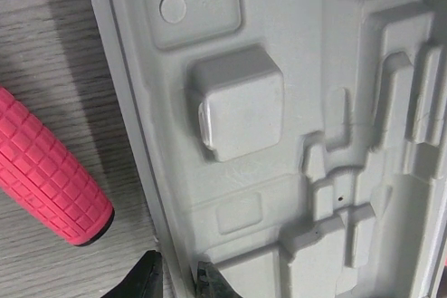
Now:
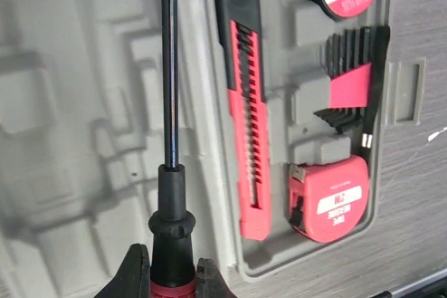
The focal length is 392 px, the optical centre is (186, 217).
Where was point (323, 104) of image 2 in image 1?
out of view
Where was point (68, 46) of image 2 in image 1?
[299, 34]
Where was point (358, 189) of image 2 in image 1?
out of view
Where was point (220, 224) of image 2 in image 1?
[425, 255]
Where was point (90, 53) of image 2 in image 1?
[325, 44]
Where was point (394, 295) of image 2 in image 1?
out of view
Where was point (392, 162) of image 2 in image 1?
out of view
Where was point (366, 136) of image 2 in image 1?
out of view
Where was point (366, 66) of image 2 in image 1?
out of view
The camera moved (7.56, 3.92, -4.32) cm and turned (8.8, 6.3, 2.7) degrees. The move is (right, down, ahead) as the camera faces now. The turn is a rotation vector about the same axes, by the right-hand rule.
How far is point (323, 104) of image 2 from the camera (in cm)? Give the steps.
Match in image 1: out of view, so can't triangulate
Depth ~ 24.1 cm
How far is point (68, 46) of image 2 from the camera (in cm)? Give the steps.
Match in image 1: (299, 34)
Lens distortion: small
With the camera's turn undone = (299, 34) rotated by (-8.8, -6.3, -2.7) degrees = (242, 103)
Shift in x = 242 - 68 = 174 px
Pixels from centre = 242 - 186 = 56 px
Depth = (focal length * move right - pixels from centre * move ahead) / shift = (392 * 7.56 - 56 * (-4.32)) / 174 = (2963.52 - (-241.92)) / 174 = 3205.44 / 174 = 18.4 cm
